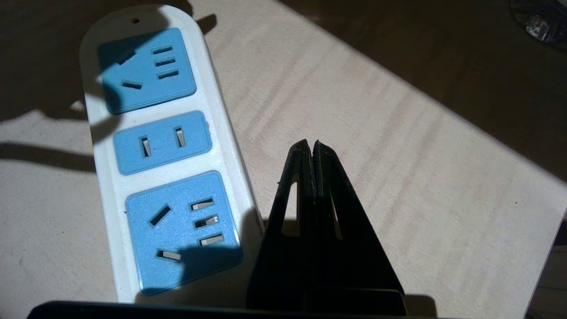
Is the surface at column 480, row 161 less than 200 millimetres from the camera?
yes
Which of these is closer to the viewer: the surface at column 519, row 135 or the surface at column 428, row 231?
the surface at column 428, row 231
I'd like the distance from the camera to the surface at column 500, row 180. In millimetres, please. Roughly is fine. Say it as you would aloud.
one hundred sixty-one millimetres
